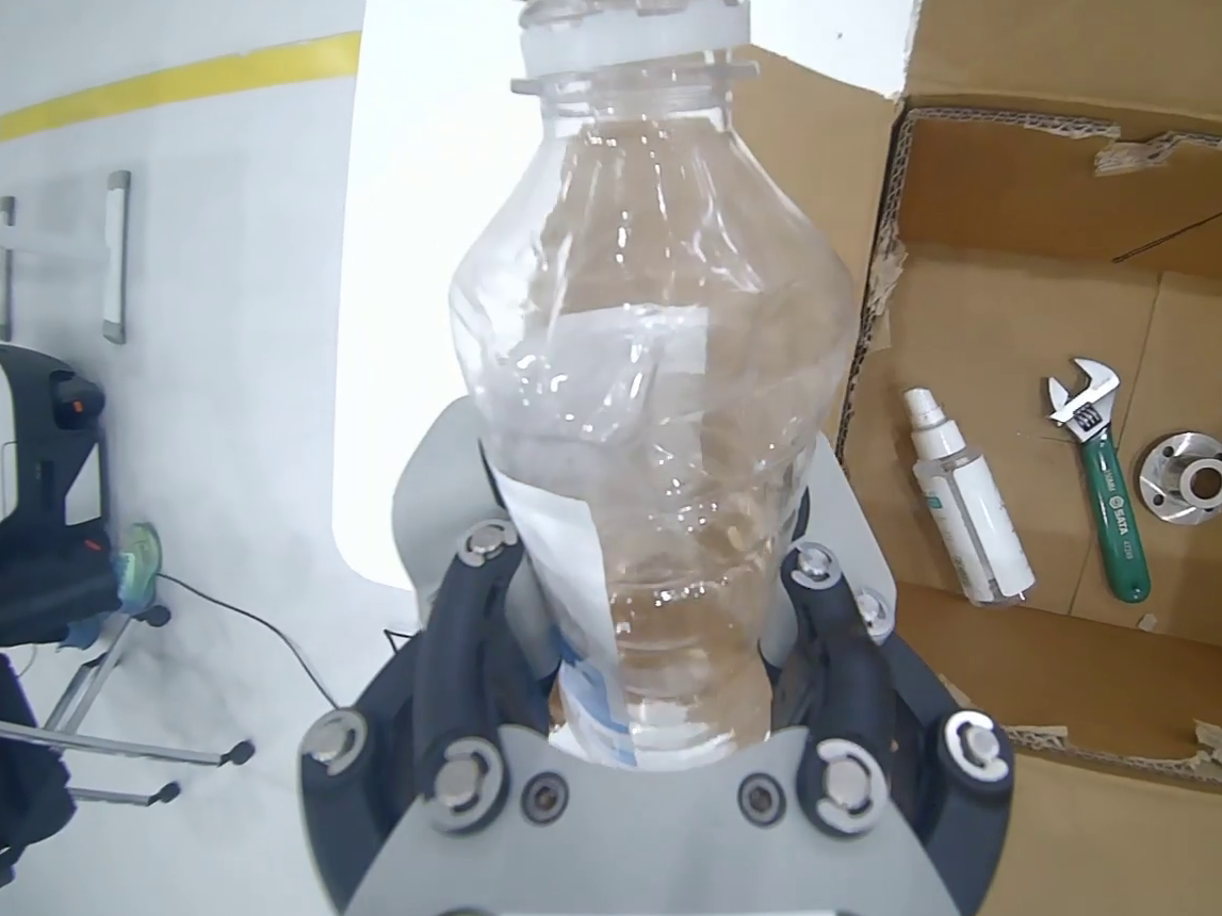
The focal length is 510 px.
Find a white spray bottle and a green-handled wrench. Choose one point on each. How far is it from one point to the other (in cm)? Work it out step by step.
White spray bottle: pixel (971, 503), depth ≈ 29.1 cm
Green-handled wrench: pixel (1104, 490), depth ≈ 29.2 cm
Gap in the image plane ≈ 8.6 cm
Depth gap = 29.2 − 29.1 = 0.1 cm
Distance = √(gap in the image plane² + depth gap²) = √(8.6² + 0.1²) = 8.6 cm
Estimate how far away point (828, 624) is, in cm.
8.3
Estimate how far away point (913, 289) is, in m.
0.32
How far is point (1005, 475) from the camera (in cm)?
31.6
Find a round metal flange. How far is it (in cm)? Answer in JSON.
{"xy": [1189, 476], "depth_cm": 27.0}
